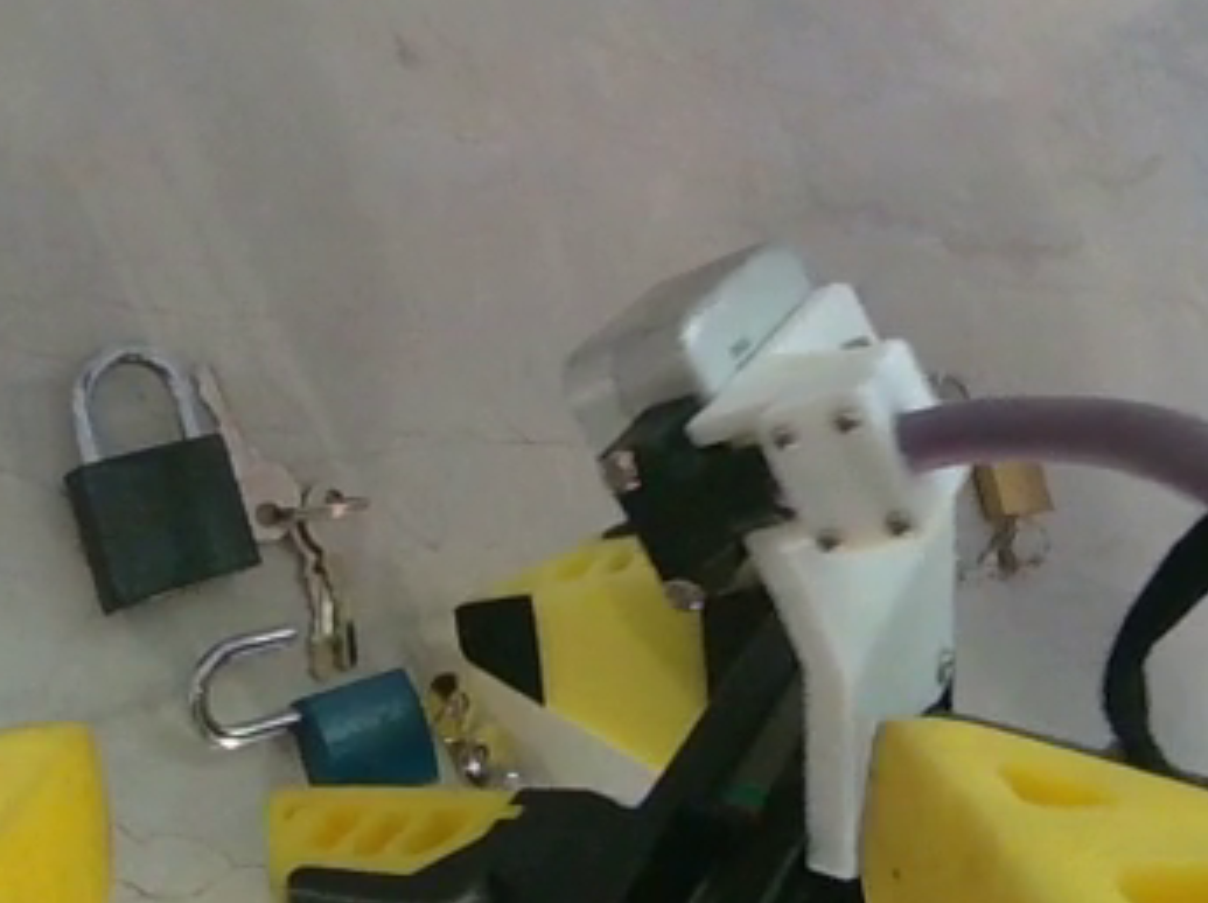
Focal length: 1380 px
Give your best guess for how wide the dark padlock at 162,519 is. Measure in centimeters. 3.1 centimeters
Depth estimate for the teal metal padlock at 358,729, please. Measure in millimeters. 272 millimeters
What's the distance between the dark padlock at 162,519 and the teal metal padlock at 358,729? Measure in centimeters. 5.7 centimeters
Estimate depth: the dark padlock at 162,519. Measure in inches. 10.3 inches
